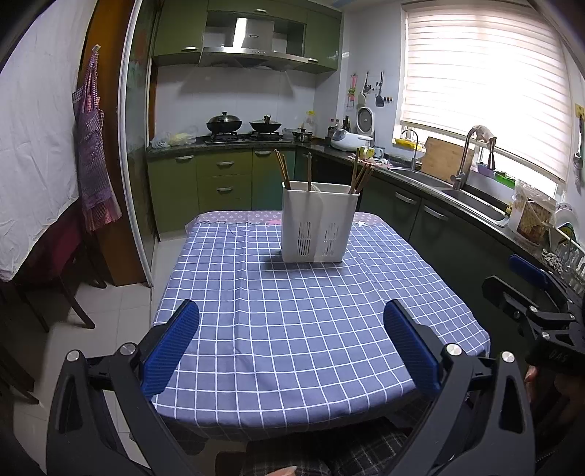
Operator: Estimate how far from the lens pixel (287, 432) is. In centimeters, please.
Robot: 20.1
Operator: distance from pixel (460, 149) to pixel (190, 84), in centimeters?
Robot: 233.4
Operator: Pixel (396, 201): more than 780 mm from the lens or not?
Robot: yes
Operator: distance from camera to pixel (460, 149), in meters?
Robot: 1.061
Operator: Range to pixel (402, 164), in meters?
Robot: 1.473
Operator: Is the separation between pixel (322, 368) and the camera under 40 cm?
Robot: yes
